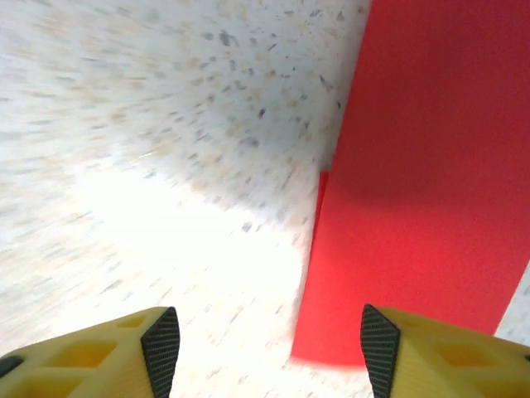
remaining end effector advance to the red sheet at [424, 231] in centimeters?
4.9
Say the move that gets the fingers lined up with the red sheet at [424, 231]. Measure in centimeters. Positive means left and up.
(-6.5, 0.1)
